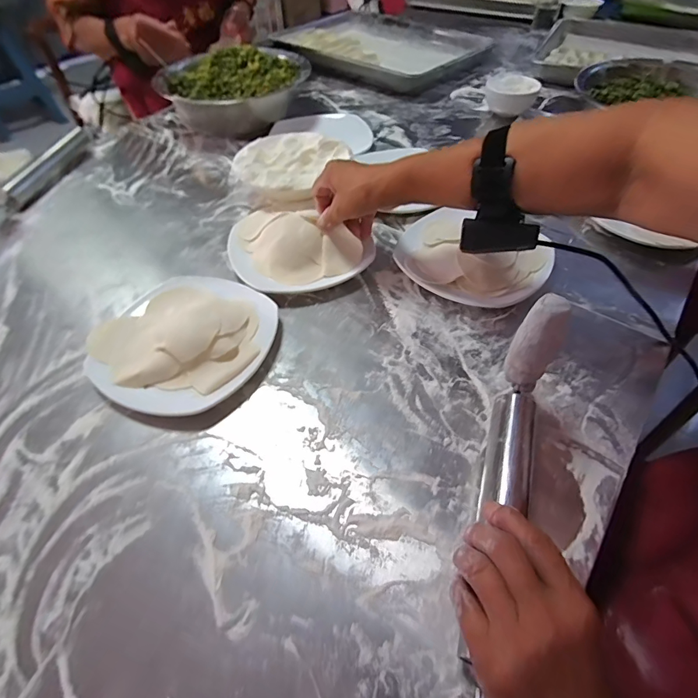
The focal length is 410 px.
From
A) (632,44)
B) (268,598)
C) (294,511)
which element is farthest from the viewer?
(632,44)

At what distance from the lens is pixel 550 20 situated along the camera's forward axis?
1.08 metres

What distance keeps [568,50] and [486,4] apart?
44.0 cm

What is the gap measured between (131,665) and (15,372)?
1.060ft

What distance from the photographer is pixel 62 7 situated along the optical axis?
2.851 ft

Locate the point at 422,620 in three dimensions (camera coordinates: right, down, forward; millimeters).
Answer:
(53, 194, 294)

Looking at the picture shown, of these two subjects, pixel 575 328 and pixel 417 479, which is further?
pixel 575 328

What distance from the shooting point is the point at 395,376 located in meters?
0.42

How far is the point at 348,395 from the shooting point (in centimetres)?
41.3

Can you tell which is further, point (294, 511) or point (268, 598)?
point (294, 511)

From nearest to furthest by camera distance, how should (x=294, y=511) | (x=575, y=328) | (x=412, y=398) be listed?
(x=294, y=511)
(x=412, y=398)
(x=575, y=328)

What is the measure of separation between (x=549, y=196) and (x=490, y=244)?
6.5 centimetres

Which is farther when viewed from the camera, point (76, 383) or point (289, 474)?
point (76, 383)

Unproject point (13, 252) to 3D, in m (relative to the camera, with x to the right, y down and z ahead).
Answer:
(-0.470, -0.135, 0.577)

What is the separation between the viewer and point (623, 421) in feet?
1.26

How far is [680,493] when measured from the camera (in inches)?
15.31

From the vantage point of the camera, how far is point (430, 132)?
2.555 feet

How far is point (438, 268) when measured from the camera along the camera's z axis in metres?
0.50

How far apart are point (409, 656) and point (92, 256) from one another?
1.949ft

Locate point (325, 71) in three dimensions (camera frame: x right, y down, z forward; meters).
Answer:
(-0.056, -0.663, 0.985)

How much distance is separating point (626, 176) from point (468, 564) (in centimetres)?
30.5

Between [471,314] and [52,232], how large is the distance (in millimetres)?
605

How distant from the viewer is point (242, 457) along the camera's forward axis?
1.217 feet
